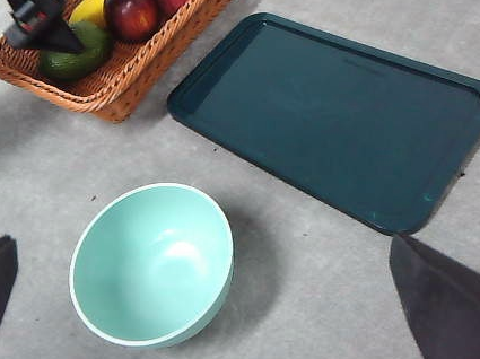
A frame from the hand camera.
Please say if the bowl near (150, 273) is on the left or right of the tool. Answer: left
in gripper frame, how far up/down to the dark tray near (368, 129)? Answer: down 8.6 cm
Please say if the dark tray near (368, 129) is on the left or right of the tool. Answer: right
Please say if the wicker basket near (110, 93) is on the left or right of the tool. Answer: left
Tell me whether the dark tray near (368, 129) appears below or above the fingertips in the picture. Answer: above
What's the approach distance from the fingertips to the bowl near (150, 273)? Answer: 22.8 cm
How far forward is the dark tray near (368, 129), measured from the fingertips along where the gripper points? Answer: 29.9 cm
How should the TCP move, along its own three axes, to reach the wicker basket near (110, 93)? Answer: left 8.5 cm / down 6.6 cm / forward 34.0 cm
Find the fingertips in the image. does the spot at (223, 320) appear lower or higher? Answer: lower
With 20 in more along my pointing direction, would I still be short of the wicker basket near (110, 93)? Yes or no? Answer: no
